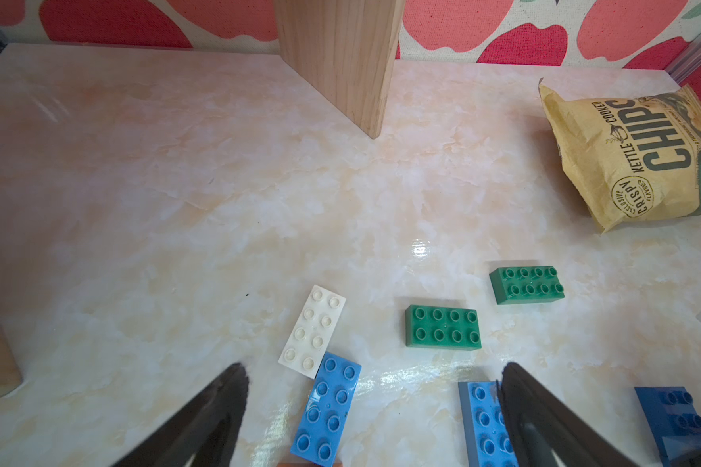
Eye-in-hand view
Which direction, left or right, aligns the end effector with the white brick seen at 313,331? left
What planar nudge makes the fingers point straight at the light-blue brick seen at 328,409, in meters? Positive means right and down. (-0.036, 0.116)
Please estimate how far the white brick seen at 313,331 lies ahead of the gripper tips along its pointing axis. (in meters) 0.098
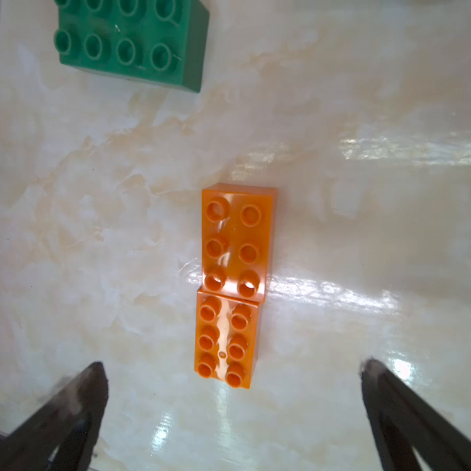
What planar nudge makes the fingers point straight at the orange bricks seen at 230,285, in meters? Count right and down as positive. (0.000, -0.011)
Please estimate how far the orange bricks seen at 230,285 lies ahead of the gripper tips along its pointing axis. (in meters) 0.037
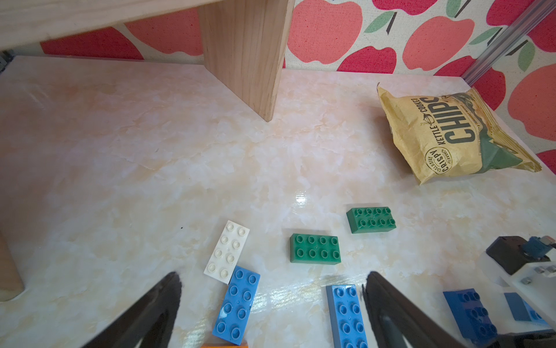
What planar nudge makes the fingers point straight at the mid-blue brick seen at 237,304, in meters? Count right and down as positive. (-0.040, 0.130)
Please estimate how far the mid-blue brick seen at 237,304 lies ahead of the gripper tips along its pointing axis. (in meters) 0.065
